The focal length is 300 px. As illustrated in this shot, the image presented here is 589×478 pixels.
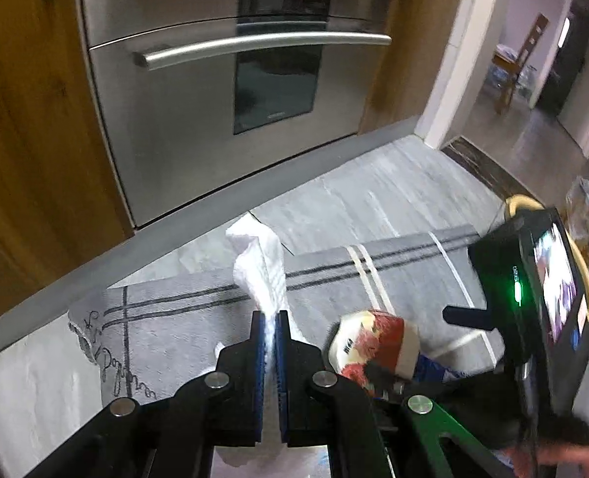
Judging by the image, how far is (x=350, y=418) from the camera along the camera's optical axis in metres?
0.060

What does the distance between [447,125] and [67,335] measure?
4.088 ft

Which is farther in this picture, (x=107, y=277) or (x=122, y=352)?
(x=107, y=277)

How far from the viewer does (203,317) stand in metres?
0.266

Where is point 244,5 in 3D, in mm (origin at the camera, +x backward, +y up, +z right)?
(-312, 316, -58)

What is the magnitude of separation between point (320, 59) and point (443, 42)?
1.961 ft

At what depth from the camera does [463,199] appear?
84.9 cm

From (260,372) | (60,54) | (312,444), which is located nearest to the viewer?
(312,444)

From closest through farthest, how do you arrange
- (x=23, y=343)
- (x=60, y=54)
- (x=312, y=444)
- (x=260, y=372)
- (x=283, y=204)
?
(x=312, y=444) → (x=260, y=372) → (x=60, y=54) → (x=23, y=343) → (x=283, y=204)

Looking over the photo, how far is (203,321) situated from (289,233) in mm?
402

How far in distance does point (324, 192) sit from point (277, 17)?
1.488 ft

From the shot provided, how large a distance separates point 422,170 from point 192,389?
0.982 m

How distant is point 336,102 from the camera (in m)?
0.609

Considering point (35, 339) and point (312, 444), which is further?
point (35, 339)

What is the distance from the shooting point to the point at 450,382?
146mm

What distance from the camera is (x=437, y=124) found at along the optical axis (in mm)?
964

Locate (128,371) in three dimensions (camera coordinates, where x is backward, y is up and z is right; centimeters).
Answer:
(-21.3, -11.5, -14.1)

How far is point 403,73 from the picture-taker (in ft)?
2.315

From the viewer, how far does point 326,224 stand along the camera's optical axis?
685mm

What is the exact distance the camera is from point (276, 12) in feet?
1.156

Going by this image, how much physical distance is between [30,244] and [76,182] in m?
0.121

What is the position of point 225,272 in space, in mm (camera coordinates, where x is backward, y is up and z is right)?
(-302, -34, -70)

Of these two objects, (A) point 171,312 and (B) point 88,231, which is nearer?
(A) point 171,312
